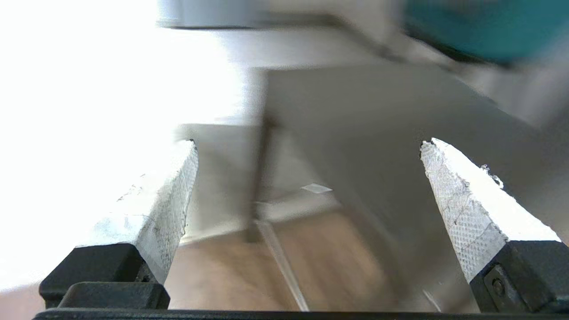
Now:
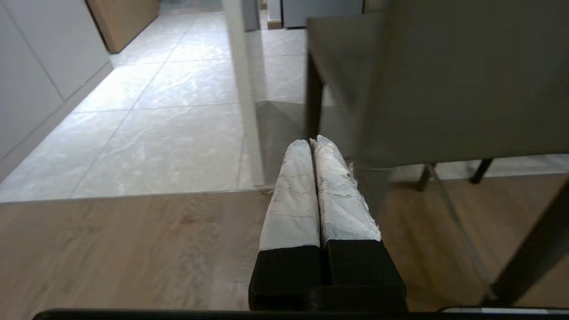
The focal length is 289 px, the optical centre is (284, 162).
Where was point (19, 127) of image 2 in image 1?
out of view
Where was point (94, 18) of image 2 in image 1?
out of view
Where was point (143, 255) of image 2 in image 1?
out of view
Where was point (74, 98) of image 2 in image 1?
out of view
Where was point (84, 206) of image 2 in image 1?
out of view
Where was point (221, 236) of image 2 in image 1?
out of view
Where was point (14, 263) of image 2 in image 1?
out of view
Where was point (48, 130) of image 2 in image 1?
out of view
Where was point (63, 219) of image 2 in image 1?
out of view
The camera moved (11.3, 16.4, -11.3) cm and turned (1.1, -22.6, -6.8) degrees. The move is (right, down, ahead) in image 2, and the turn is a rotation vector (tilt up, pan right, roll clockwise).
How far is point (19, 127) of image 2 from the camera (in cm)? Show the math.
In image 1: out of view, so can't triangulate
Estimated depth ≈ 118.2 cm
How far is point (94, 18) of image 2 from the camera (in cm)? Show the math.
In image 1: out of view, so can't triangulate
Estimated depth ≈ 193.5 cm
